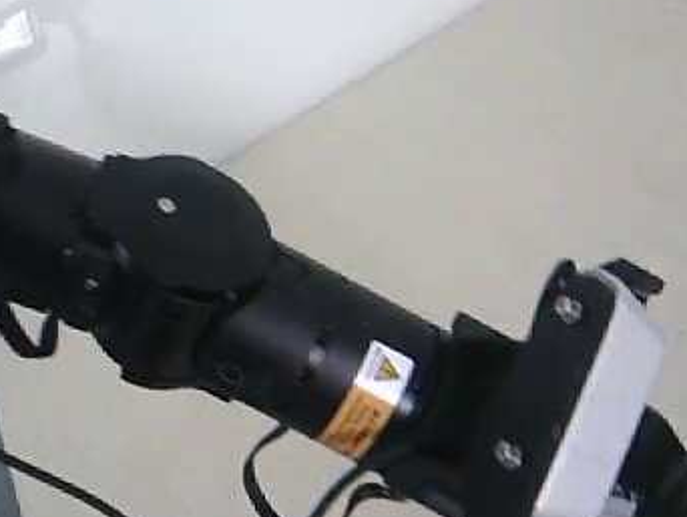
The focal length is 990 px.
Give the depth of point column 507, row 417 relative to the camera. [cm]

30.3 centimetres

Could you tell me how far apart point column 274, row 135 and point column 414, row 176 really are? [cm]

21.2 centimetres

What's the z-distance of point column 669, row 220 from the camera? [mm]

732 millimetres

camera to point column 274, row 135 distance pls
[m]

1.042 metres

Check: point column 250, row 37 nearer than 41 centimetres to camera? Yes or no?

No

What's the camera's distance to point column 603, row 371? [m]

0.294 metres

